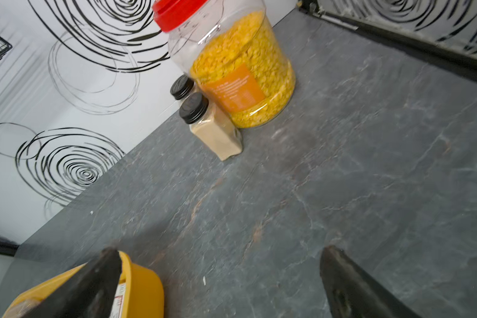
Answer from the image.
<question>The yellow tray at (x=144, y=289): still ahead of the fingertips after they advance 3 cm in the direction they face?</question>
<answer>Yep</answer>
<question>Which side would I find the yellow tray on relative to my fingers, left or right?</question>
<answer>Left</answer>
